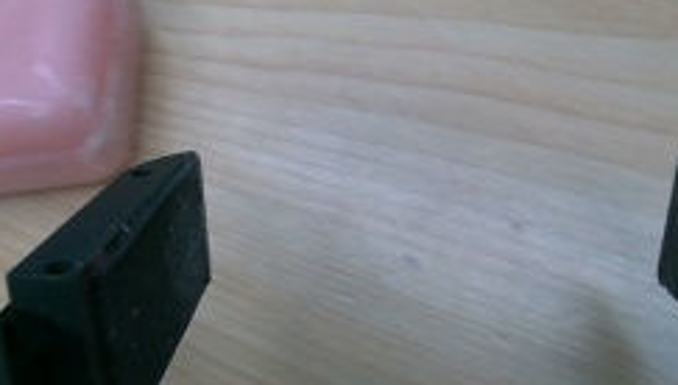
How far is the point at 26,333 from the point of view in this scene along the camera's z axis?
65 mm

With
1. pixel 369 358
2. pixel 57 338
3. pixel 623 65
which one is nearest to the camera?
pixel 57 338

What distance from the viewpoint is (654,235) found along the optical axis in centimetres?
11.7

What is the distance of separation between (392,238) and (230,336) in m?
0.04

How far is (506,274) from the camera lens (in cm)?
11.7

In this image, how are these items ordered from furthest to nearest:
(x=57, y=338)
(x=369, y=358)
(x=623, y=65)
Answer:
(x=623, y=65)
(x=369, y=358)
(x=57, y=338)

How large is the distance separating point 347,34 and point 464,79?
31 mm

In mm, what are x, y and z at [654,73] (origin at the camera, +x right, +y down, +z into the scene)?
(73, -27, 133)

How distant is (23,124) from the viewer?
0.391ft

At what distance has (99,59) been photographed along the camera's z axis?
126mm

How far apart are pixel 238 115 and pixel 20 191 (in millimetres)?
49

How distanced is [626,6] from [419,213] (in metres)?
0.08

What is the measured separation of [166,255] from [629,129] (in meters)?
0.10

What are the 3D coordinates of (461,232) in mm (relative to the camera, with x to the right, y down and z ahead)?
(25, 8, 122)

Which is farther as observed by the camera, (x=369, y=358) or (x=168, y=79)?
(x=168, y=79)

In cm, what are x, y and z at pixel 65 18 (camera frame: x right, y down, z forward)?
(-5.5, -3.6, 12.6)

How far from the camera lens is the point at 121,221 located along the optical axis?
2.90 inches

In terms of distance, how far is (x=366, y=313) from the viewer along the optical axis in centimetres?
11.7

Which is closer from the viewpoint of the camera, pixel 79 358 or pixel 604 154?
pixel 79 358

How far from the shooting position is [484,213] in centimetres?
12.3

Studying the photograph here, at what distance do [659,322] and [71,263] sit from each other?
0.326 feet

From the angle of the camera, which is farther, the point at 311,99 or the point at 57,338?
the point at 311,99

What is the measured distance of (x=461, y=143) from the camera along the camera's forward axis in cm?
13.1
